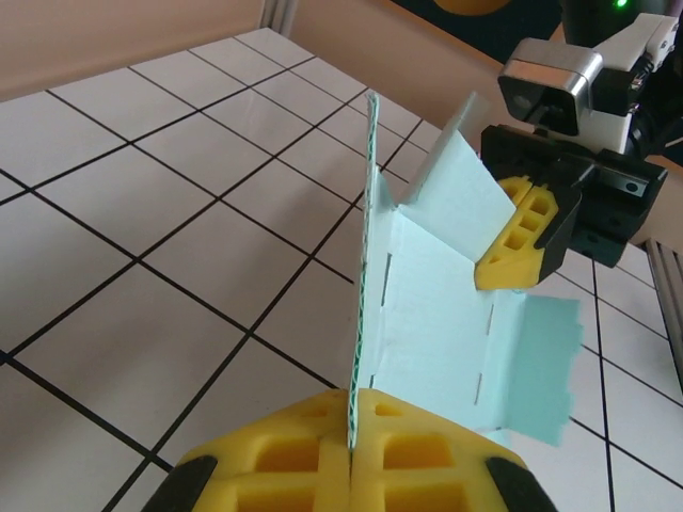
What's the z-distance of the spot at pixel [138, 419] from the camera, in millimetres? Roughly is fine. Approx. 241 mm.
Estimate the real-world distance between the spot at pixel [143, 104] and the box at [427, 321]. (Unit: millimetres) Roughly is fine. Approx. 390 mm.
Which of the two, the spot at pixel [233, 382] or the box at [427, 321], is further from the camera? The spot at pixel [233, 382].
